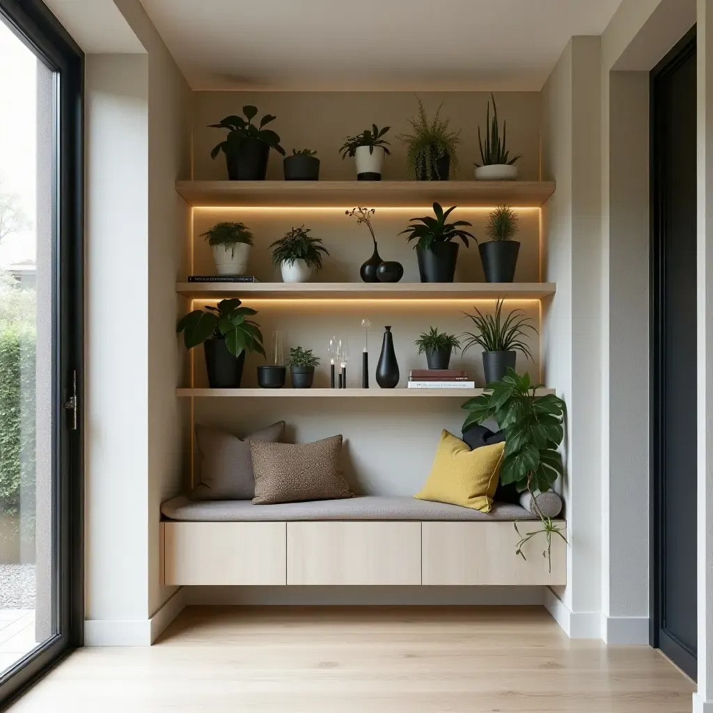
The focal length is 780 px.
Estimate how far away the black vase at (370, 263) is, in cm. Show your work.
Opposite edges: (375, 243), (368, 283)
Real size ≈ 20.5 cm
Apparent size = √((375 − 368)² + (283 − 243)²) = 41 px
Distance from the camera = focal length × real size / apparent size = 780 × 20.5 / 41 = 390.0 cm
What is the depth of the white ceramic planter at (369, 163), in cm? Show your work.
Opposite edges: (368, 146), (368, 180)
Real size ≈ 17.7 cm
Apparent size = 180 − 146 = 34 px
Distance from the camera = focal length × real size / apparent size = 780 × 17.7 / 34 = 406.1 cm
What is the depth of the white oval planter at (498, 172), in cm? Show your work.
Opposite edges: (474, 172), (517, 172)
Real size ≈ 21.5 cm
Apparent size = 517 − 474 = 43 px
Distance from the camera = focal length × real size / apparent size = 780 × 21.5 / 43 = 390.0 cm
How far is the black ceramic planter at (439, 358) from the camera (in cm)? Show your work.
Opposite edges: (425, 352), (451, 352)
Real size ≈ 13.4 cm
Apparent size = 451 − 425 = 26 px
Distance from the camera = focal length × real size / apparent size = 780 × 13.4 / 26 = 402.0 cm
